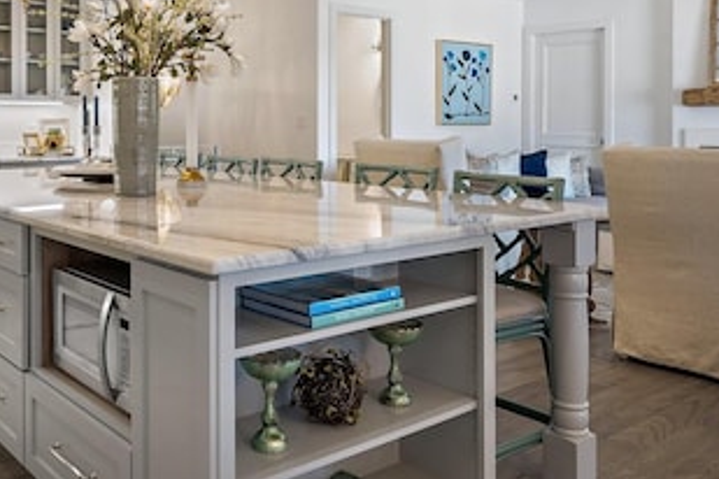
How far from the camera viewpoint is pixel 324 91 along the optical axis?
22.0 feet

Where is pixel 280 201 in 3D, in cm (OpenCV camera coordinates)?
(-26, -12, 239)

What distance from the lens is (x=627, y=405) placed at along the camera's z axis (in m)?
3.42

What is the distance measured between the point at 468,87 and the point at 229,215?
692cm

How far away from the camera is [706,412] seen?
341 cm

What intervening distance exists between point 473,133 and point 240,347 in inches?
296

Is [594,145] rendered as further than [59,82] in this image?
Yes

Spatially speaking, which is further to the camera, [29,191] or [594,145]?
[594,145]

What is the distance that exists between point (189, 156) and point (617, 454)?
193 centimetres

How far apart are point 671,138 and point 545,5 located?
2.08 meters

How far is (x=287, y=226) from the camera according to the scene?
1832mm

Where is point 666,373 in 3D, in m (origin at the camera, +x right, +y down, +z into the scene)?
(1.37, 0.59, 3.89)

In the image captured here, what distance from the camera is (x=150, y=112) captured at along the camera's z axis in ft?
7.83

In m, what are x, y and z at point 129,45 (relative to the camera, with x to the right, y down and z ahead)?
(-0.77, -0.65, 2.36)

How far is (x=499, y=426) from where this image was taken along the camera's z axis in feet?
9.87

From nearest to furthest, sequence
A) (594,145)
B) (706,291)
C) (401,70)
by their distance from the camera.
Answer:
(706,291)
(401,70)
(594,145)

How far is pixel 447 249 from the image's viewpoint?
193 centimetres

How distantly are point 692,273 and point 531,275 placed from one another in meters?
1.19

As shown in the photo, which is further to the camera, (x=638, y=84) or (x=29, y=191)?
(x=638, y=84)

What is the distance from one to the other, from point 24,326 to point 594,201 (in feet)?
17.6

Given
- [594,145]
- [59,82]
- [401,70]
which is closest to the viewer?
[59,82]

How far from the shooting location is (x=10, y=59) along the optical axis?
5273 mm

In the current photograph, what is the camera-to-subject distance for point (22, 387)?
2190 mm
